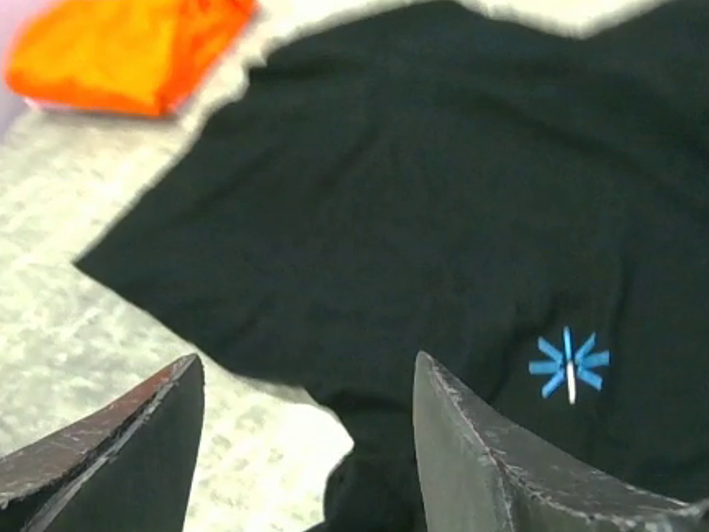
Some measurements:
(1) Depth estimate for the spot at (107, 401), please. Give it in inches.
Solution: 21.8 inches
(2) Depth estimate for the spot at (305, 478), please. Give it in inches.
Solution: 18.4 inches
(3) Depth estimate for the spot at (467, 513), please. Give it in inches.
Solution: 3.4 inches
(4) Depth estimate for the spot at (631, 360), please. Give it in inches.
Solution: 17.4 inches
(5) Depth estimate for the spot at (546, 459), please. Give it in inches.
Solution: 3.4 inches
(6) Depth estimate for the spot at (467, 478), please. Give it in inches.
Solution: 3.5 inches
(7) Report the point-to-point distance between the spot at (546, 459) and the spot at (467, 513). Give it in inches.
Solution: 0.5 inches
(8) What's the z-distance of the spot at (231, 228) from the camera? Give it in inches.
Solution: 24.4 inches
